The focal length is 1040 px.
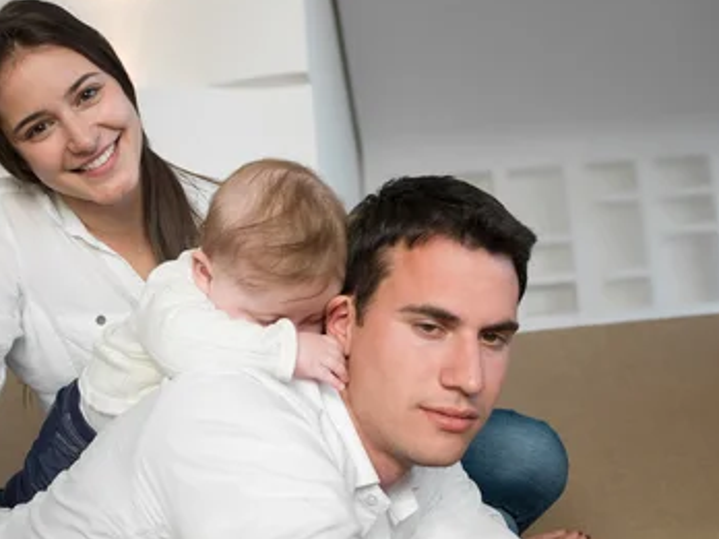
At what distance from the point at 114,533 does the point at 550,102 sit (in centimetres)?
481

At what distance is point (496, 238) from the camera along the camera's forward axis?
1.01 meters

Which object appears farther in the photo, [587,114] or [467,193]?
[587,114]

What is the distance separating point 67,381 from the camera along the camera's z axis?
54.6 inches

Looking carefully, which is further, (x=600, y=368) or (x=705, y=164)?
(x=705, y=164)

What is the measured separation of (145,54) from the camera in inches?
112

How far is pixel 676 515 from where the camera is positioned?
1.68m

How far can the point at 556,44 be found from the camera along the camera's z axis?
4.98 metres

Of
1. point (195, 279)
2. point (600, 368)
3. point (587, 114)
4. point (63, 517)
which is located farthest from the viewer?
point (587, 114)

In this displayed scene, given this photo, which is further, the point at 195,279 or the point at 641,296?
the point at 641,296

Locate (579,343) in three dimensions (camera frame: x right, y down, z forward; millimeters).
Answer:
(401, 136, 1906)

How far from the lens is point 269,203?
1086 millimetres

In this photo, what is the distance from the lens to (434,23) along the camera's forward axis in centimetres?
478

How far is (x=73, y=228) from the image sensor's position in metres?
1.39

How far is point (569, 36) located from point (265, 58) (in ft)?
8.22

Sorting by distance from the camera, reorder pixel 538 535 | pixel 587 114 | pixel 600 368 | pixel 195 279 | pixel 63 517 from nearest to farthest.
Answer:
1. pixel 63 517
2. pixel 195 279
3. pixel 538 535
4. pixel 600 368
5. pixel 587 114

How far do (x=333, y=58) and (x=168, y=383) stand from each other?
333 centimetres

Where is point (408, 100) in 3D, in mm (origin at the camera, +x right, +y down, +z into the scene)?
(245, -856, 5315)

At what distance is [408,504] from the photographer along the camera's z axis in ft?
3.47

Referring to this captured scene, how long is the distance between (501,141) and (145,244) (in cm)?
437

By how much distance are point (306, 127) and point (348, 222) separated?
65.3 inches

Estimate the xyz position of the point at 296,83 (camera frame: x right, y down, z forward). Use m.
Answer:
(-0.17, -0.49, 2.78)

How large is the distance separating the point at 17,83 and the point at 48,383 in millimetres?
394
